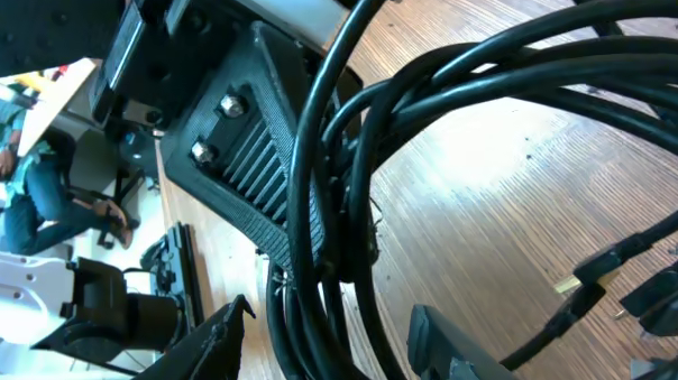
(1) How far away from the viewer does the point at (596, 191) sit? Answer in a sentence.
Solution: The distance from the camera to the point at (596, 191) is 10.5 inches.
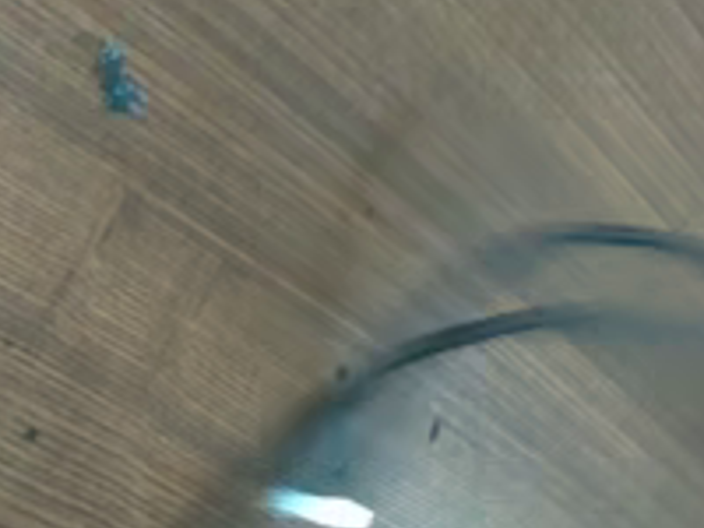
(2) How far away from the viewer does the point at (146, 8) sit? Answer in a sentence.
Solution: The distance from the camera to the point at (146, 8) is 11.9 inches.
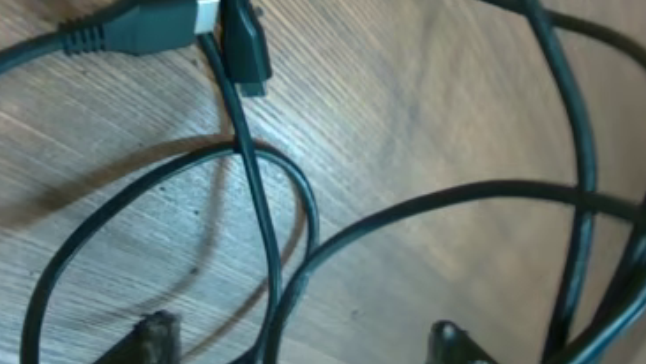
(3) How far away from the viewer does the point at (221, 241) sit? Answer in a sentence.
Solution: The distance from the camera to the point at (221, 241) is 10.0 inches.
